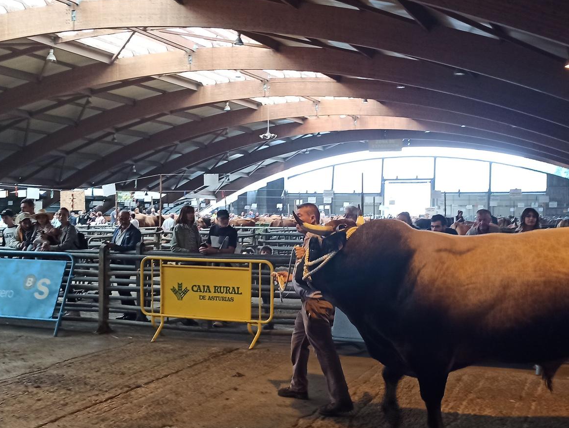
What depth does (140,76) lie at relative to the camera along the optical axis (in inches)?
1103

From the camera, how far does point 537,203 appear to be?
50321mm

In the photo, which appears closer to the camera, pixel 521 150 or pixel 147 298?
pixel 147 298

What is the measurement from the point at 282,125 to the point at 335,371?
40097mm

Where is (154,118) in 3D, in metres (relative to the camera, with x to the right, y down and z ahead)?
(-7.37, -5.42, 40.50)

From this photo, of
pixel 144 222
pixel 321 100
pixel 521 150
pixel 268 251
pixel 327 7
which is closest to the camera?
pixel 268 251

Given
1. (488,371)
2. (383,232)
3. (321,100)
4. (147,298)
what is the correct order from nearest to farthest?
(383,232)
(488,371)
(147,298)
(321,100)

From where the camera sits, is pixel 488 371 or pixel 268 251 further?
pixel 268 251

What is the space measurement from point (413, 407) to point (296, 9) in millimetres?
13954

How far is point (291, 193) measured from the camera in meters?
57.7

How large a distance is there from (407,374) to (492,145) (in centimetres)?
4404

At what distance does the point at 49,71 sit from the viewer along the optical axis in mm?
30140

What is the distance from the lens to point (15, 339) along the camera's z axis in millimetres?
10236

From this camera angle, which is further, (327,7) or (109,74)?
(109,74)

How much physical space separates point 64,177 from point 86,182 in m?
1.39

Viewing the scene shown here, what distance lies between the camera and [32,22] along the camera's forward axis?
22559 millimetres

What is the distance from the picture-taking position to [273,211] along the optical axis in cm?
5854

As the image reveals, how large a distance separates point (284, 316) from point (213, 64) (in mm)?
17957

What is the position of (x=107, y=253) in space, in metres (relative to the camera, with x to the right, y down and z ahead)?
(-2.71, 0.61, 10.94)

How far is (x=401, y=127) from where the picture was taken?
4165 centimetres

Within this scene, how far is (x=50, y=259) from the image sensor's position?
37.7ft

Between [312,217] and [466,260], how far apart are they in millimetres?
1479

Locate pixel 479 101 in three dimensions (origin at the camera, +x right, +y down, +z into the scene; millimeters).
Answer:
(7054, -4054, 24846)
